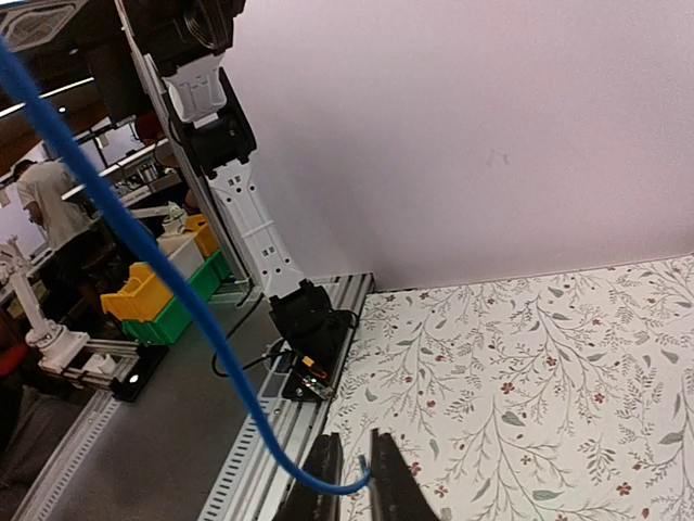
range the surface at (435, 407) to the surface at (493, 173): 388 millimeters
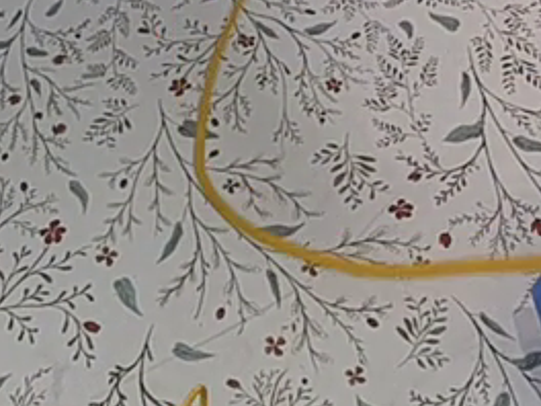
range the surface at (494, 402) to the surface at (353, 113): 248 millimeters
